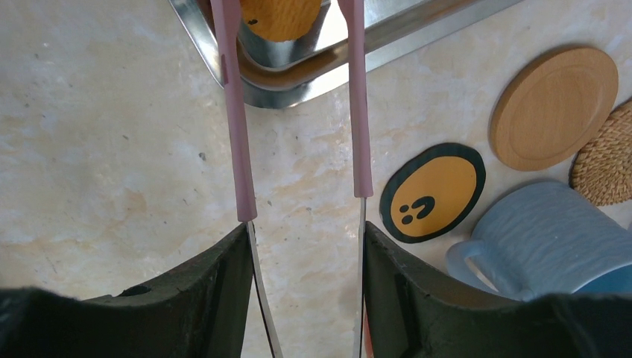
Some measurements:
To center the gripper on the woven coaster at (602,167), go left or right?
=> right
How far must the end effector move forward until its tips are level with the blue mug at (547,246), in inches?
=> 1.1 inches
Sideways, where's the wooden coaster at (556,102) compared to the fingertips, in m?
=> right: 0.169 meters
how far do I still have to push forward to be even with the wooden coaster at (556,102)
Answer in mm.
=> 102 millimeters
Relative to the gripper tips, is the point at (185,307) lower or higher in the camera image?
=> lower
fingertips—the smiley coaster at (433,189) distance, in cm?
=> 13.6 centimeters
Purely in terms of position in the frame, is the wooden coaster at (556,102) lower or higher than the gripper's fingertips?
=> higher
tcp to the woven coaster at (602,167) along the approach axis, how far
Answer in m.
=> 0.095 meters
